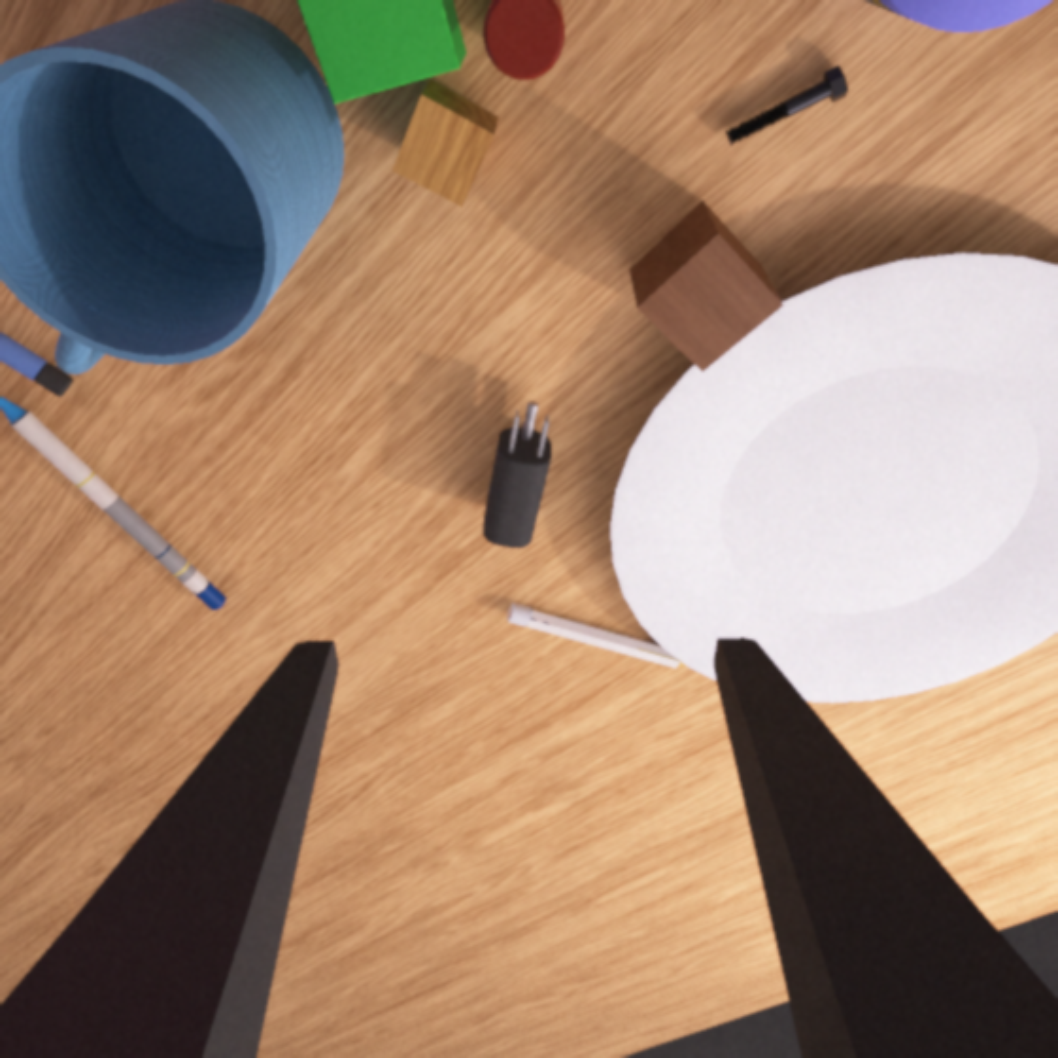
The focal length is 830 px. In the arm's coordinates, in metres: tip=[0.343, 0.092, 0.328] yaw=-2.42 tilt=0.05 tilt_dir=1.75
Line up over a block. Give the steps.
Block: at (446, 142)
Going straight down, the gripper lands at: (540, 190)
Error right in the picture ≈ -0.032 m
Error up in the picture ≈ 0.023 m
Picture right, in the arm's axes = (cos(yaw), sin(yaw)) = (cos(-2.42), sin(-2.42)) = (-0.751, -0.661)
Picture up, in the arm's axes = (-sin(yaw), cos(yaw)) = (0.661, -0.751)
Move = error right · picture right + error up · picture up = -0.032 · (-0.751, -0.661) + 0.023 · (0.661, -0.751) = (0.039, 0.004) m
Goal = tip + move = (0.343, 0.092) + (0.039, 0.004) = (0.382, 0.096) m
Distance to move = √(0.039² + 0.004²) = 0.039 m
Lined up already (within 0.02 m)? 0.039 ≥ 0.02, so no
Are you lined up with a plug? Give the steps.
Plug: at (518, 482)
Going straight down, the gripper lands at: (540, 190)
Error right in the picture ≈ -0.009 m
Error up in the picture ≈ -0.115 m
Picture right, in the arm's axes = (cos(yaw), sin(yaw)) = (cos(-2.42), sin(-2.42)) = (-0.751, -0.661)
Picture up, in the arm's axes = (-sin(yaw), cos(yaw)) = (0.661, -0.751)
Move = error right · picture right + error up · picture up = -0.009 · (-0.751, -0.661) + (-0.115) · (0.661, -0.751) = (-0.069, 0.092) m
Goal = tip + move = (0.343, 0.092) + (-0.069, 0.092) = (0.274, 0.184) m
Distance to move = √((-0.069)² + 0.092²) = 0.115 m
Lined up (within 0.02 m)? 0.115 ≥ 0.02, so no
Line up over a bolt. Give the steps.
Bolt: at (792, 104)
Going straight down, the gripper lands at: (540, 190)
Error right in the picture ≈ 0.087 m
Error up in the picture ≈ 0.031 m
Picture right, in the arm's axes = (cos(yaw), sin(yaw)) = (cos(-2.42), sin(-2.42)) = (-0.751, -0.661)
Picture up, in the arm's axes = (-sin(yaw), cos(yaw)) = (0.661, -0.751)
Move = error right · picture right + error up · picture up = 0.087 · (-0.751, -0.661) + 0.031 · (0.661, -0.751) = (-0.045, -0.081) m
Goal = tip + move = (0.343, 0.092) + (-0.045, -0.081) = (0.298, 0.011) m
Distance to move = √((-0.045)² + (-0.081)²) = 0.093 m
Lined up already (within 0.02 m)? 0.093 ≥ 0.02, so no
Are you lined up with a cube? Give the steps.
Cube: at (703, 288)
Going straight down, the gripper lands at: (540, 190)
Error right in the picture ≈ 0.059 m
Error up in the picture ≈ -0.022 m
Picture right, in the arm's axes = (cos(yaw), sin(yaw)) = (cos(-2.42), sin(-2.42)) = (-0.751, -0.661)
Picture up, in the arm's axes = (-sin(yaw), cos(yaw)) = (0.661, -0.751)
Move = error right · picture right + error up · picture up = 0.059 · (-0.751, -0.661) + (-0.022) · (0.661, -0.751) = (-0.059, -0.022) m
Goal = tip + move = (0.343, 0.092) + (-0.059, -0.022) = (0.284, 0.070) m
Distance to move = √((-0.059)² + (-0.022)²) = 0.063 m
Lined up (within 0.02 m)? 0.063 ≥ 0.02, so no
